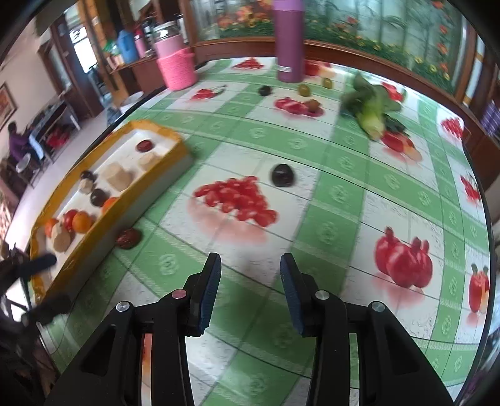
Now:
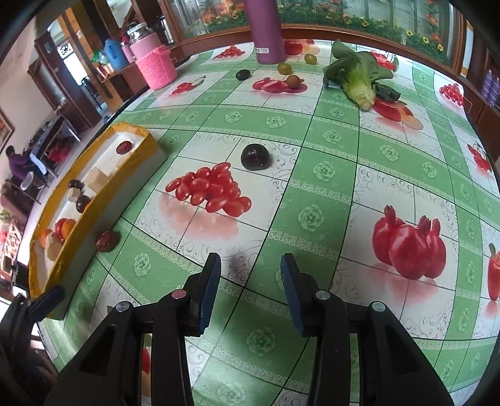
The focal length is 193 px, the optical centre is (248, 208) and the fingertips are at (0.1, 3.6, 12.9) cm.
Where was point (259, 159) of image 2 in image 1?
[285, 178]
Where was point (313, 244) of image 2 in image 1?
[328, 254]
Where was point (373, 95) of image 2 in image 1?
[383, 127]
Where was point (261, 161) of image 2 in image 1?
[287, 180]
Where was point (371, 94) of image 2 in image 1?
[381, 126]
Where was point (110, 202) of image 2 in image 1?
[136, 201]
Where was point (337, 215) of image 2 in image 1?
[348, 231]
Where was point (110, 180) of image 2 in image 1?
[138, 179]
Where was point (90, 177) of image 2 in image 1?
[110, 171]
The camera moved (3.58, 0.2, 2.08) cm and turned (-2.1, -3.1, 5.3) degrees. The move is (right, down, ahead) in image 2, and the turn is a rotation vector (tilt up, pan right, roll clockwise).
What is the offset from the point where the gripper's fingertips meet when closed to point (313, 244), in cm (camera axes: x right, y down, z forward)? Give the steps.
Same point in image 1: (328, 254)
Lens distortion: too large to triangulate
Depth by eye ≈ 13.6 cm
Right of the camera ≈ 4.8 cm
Down from the camera ≈ 2.7 cm
From the fingertips = (right, down, depth) - fingertips = (4.8, 2.7, 13.6) - (0.1, 3.6, 12.9) = (4.7, -0.9, 0.7) cm
Would closing now pinch that exact spot? maybe
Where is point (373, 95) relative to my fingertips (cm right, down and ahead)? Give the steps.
Same point in image 1: (383, 127)
Lens distortion: too large to triangulate
Depth by eye ≈ 17.8 cm
Right of the camera ≈ 16.2 cm
Down from the camera ≈ -14.6 cm
From the fingertips = (right, down, depth) - fingertips = (16.2, -14.6, 17.8) - (0.1, 3.6, 12.9) = (16.1, -18.2, 4.9) cm
Would closing now pinch that exact spot? no
